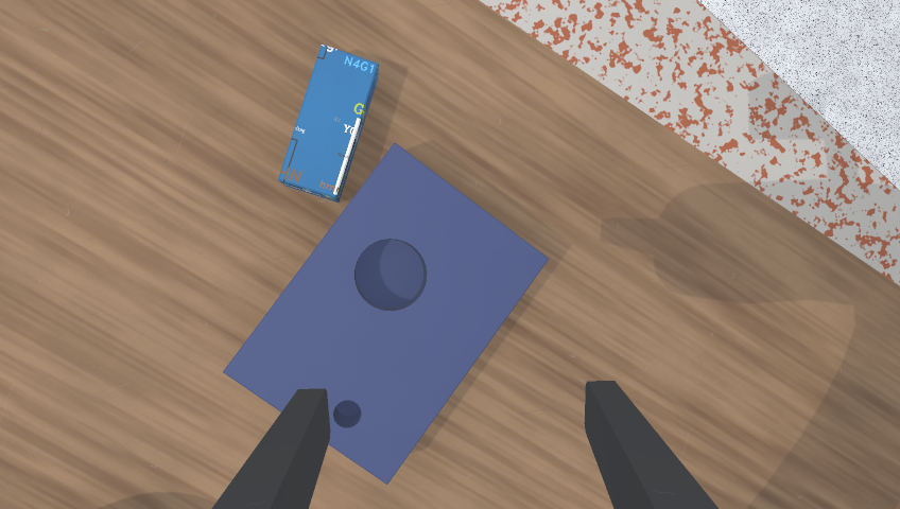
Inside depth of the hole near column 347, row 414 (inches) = 1
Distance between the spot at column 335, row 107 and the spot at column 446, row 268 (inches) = 4
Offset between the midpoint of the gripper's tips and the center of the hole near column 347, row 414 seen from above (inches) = 2
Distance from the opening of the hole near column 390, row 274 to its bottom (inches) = 1
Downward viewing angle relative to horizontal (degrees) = 83
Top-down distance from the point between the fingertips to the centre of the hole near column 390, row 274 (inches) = 1
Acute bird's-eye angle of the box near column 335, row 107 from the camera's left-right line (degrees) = 73
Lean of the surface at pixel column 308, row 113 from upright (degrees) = 90
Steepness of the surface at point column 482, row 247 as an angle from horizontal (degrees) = 0
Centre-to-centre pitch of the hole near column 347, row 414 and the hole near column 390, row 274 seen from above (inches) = 3
